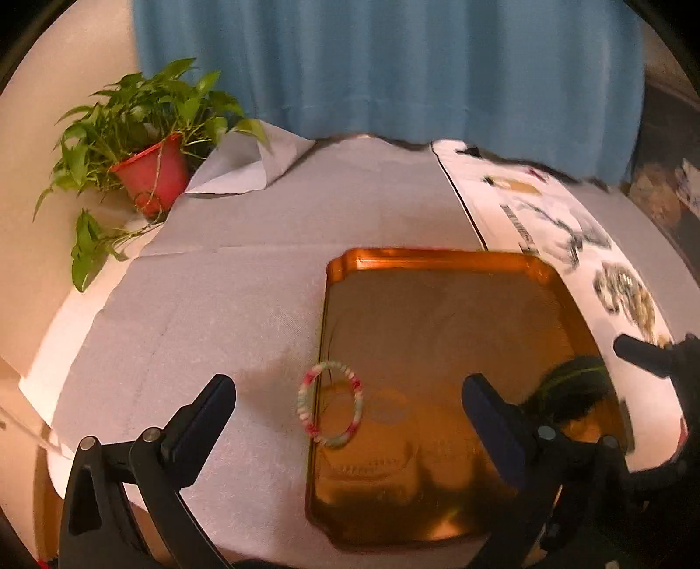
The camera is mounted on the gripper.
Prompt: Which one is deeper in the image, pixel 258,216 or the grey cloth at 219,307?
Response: pixel 258,216

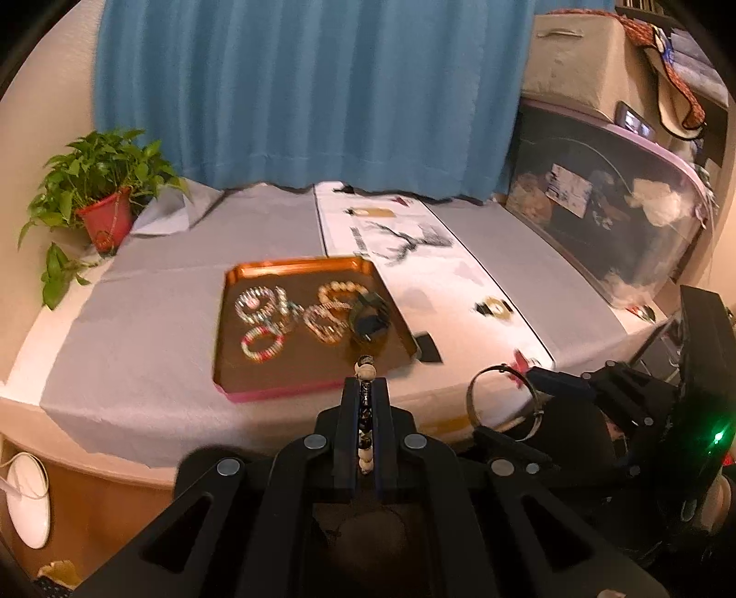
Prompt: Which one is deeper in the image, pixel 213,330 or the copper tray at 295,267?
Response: the copper tray at 295,267

